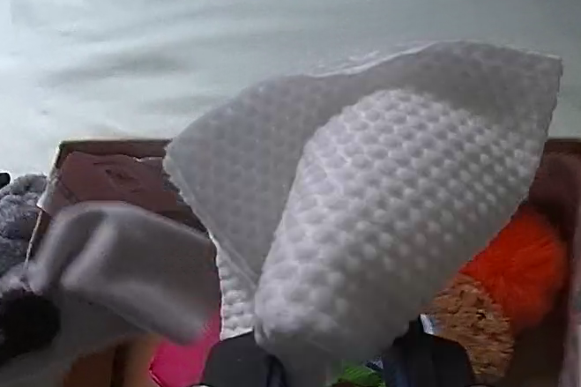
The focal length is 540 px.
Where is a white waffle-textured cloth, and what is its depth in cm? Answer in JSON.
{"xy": [376, 209], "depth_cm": 9.7}
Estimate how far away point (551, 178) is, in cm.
25.1
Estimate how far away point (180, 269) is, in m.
0.176
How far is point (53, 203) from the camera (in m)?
0.297
